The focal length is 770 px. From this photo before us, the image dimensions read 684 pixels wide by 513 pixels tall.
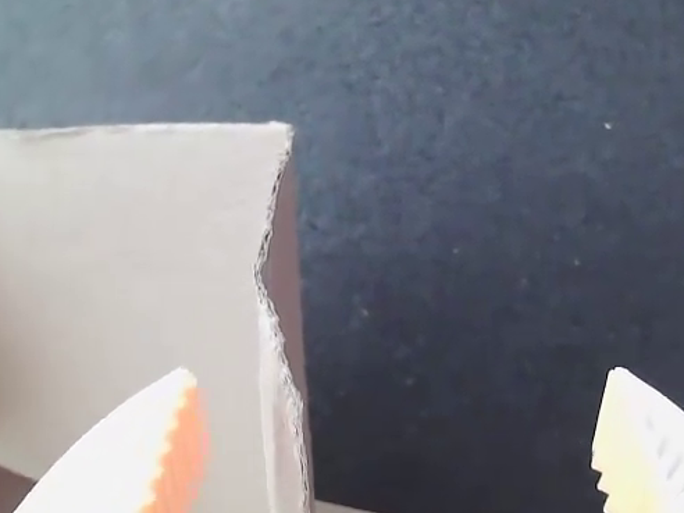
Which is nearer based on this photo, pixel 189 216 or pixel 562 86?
pixel 189 216

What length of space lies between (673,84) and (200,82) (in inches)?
8.44

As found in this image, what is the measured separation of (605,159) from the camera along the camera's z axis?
0.914 feet

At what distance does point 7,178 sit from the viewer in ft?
0.71

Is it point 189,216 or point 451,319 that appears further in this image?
point 451,319

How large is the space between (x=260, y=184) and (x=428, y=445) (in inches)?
5.90

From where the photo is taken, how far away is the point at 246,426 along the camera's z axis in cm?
19.8

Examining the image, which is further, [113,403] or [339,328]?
[339,328]

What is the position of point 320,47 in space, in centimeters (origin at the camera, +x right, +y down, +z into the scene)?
(-1.0, -9.3, 33.2)

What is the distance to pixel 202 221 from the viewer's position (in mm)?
188

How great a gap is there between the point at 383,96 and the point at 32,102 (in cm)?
21.3

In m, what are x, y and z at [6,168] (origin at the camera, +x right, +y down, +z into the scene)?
(-0.105, -0.028, 0.215)

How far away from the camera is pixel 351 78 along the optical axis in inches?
12.75

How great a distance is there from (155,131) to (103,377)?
0.248 ft

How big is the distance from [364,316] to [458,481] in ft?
0.25

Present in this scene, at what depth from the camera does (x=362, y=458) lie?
0.30m

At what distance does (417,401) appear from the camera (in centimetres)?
29.1

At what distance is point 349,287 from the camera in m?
0.31

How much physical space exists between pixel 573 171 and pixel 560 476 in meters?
0.12

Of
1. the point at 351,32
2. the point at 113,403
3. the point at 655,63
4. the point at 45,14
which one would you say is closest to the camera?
the point at 113,403

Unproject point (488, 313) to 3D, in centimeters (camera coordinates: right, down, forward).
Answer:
(5.5, 2.2, 28.7)

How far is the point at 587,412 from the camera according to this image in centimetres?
26.7

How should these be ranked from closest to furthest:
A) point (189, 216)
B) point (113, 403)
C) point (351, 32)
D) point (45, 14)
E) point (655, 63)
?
point (189, 216) < point (113, 403) < point (655, 63) < point (351, 32) < point (45, 14)
